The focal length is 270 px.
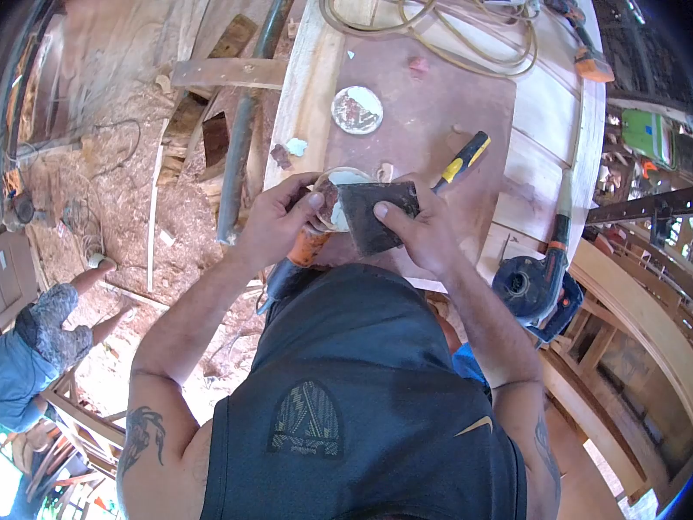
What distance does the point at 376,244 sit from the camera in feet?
1.195

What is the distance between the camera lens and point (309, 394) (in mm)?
190

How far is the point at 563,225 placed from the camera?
1.347 ft

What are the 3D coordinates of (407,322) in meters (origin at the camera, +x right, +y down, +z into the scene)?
(0.069, 0.070, 0.290)

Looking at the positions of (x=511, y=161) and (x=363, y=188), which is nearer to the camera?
(x=363, y=188)

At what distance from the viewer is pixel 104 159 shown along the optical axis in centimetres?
103.1

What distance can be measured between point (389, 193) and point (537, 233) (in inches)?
18.35

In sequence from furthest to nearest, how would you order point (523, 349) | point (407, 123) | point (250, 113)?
point (250, 113) → point (407, 123) → point (523, 349)

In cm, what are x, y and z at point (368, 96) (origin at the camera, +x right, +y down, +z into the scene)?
(4.0, -27.7, 38.9)

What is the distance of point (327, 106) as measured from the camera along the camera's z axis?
397 mm

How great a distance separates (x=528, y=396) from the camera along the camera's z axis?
26.8cm

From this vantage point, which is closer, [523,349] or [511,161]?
[523,349]

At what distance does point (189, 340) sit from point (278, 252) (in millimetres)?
169

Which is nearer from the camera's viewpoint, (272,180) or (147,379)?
(147,379)

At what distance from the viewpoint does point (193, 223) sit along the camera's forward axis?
4.179 ft

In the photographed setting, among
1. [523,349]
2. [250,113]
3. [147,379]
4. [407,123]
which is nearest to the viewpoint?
[147,379]

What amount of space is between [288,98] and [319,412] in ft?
1.469

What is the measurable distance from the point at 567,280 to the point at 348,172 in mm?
512

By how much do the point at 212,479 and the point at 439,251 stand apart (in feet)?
1.033

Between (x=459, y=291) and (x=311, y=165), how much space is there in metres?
0.308

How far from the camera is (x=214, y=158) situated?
79.5 cm

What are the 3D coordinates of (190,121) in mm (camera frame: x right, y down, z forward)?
(-434, -403, 587)

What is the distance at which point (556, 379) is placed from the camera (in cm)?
131.7
